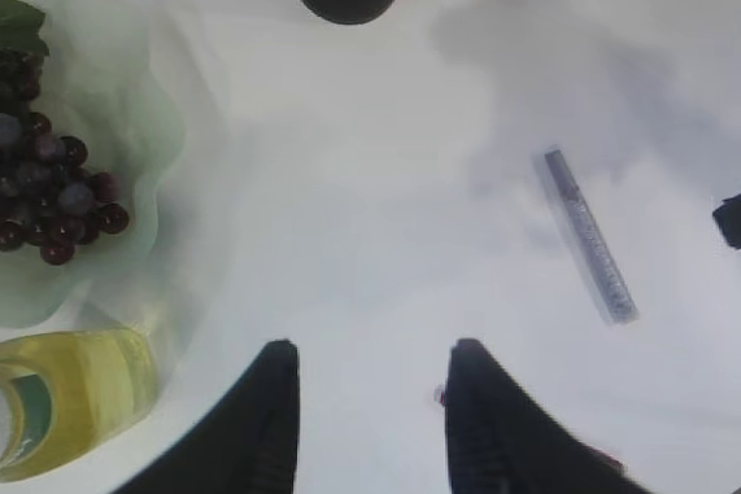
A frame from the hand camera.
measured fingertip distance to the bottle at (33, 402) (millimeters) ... 190
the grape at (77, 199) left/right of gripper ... left
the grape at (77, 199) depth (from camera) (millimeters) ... 356
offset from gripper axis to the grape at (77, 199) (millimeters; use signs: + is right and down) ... [-161, 46]
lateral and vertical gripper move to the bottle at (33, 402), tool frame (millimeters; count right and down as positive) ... [-131, 86]
